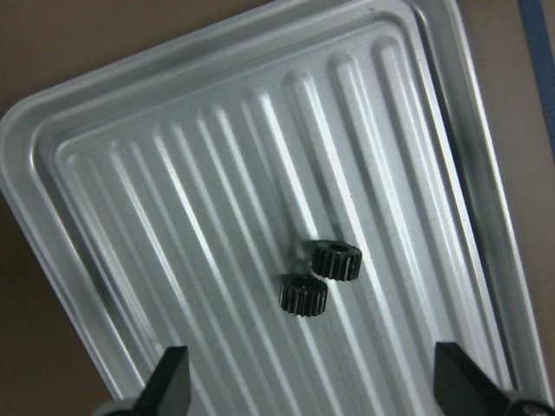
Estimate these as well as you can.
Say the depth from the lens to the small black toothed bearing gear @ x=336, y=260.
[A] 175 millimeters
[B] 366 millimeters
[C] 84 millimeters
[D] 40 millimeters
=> A
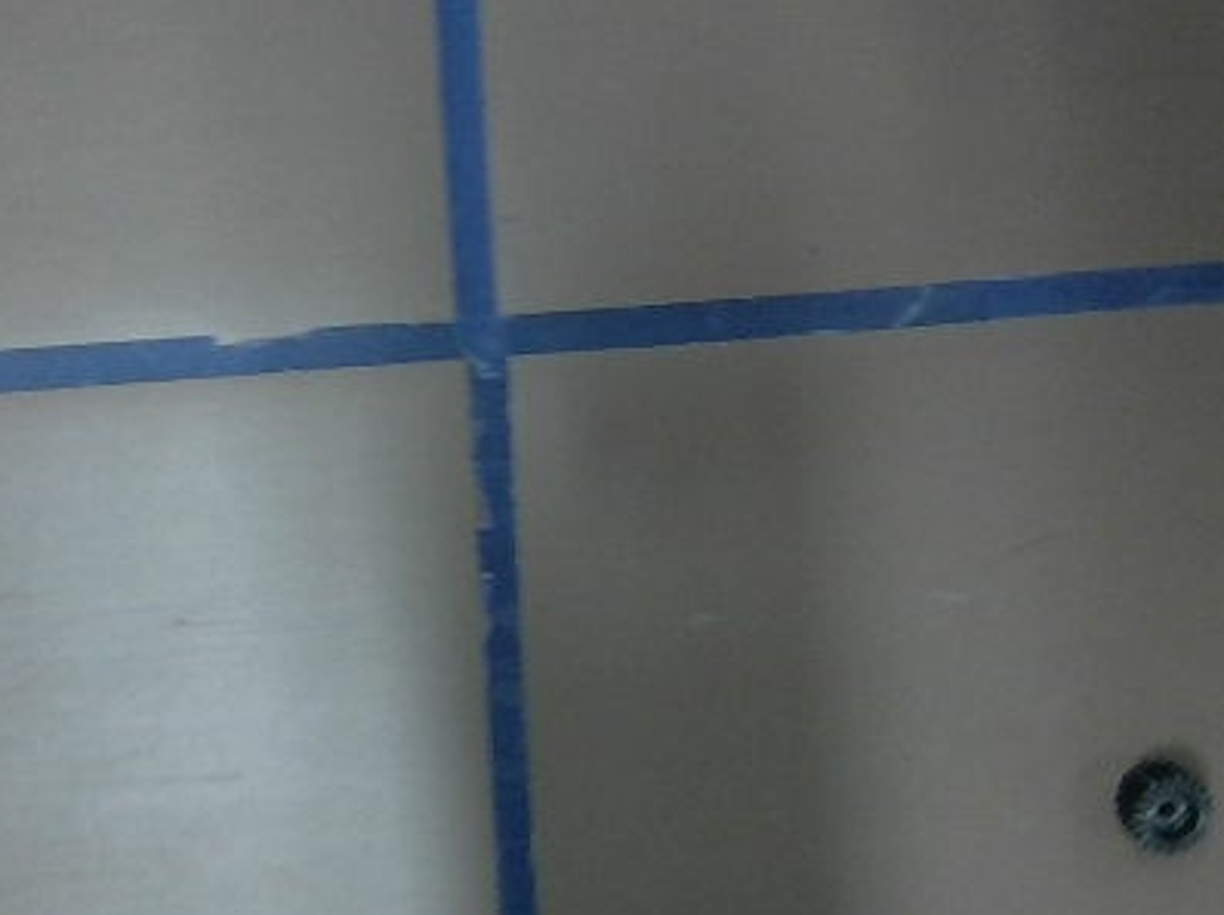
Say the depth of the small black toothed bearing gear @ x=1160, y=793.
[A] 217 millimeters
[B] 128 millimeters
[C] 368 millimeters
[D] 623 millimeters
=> C
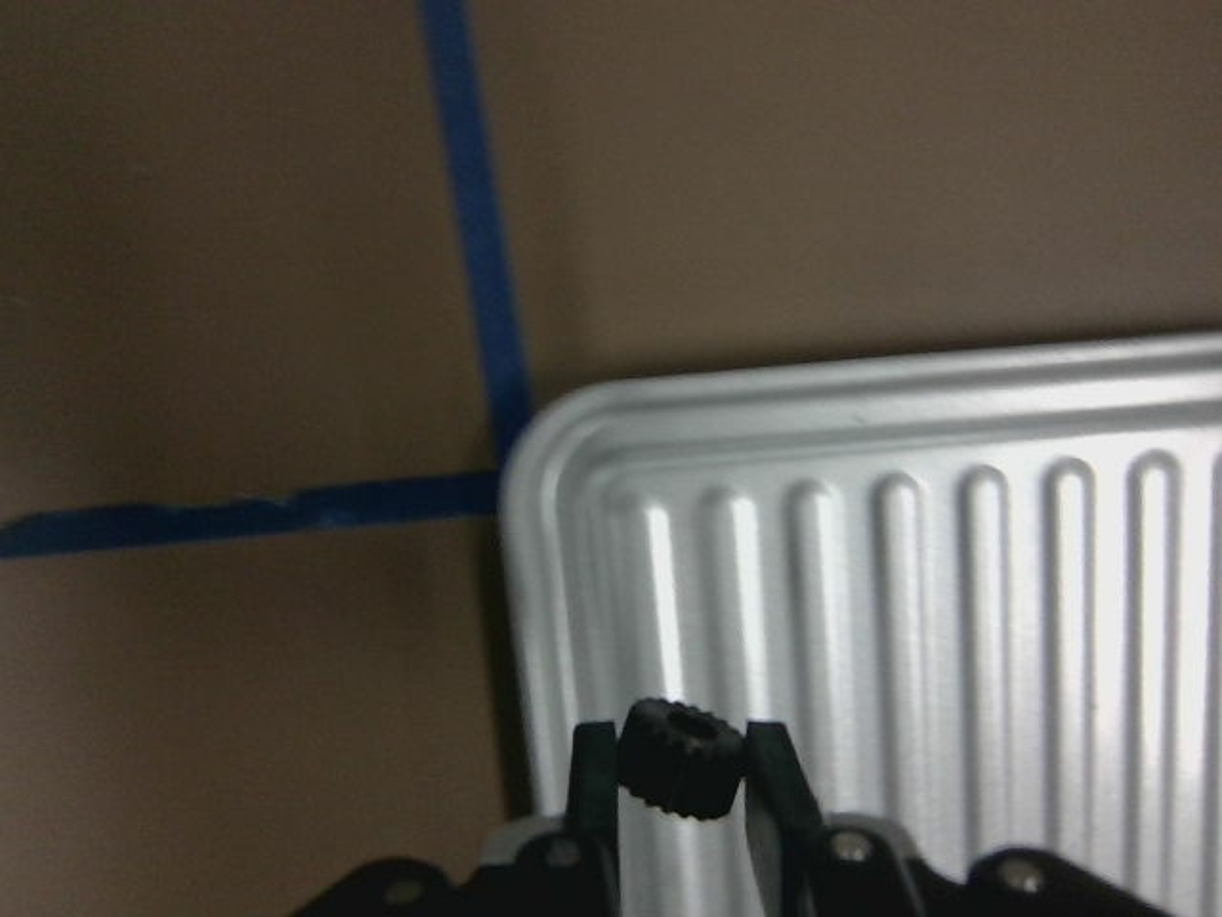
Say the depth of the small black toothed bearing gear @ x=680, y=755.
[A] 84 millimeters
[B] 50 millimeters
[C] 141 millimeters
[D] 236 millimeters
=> C
